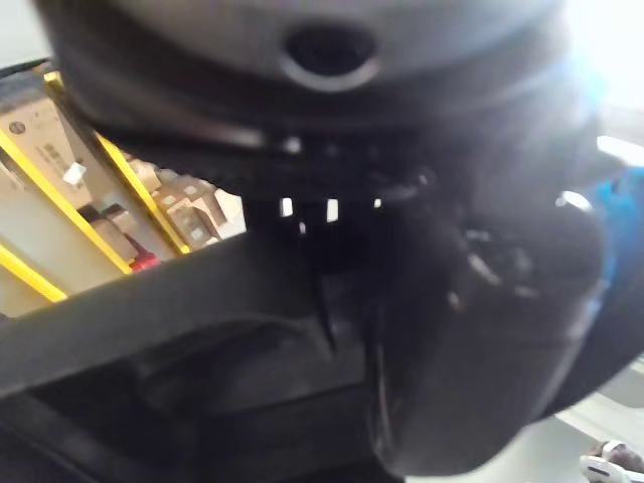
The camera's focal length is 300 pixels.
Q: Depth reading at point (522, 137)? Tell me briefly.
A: 47 mm.
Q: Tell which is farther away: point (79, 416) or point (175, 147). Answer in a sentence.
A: Point (79, 416) is the more distant one.
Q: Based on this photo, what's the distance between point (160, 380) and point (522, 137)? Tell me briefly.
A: Looks like 119 mm.
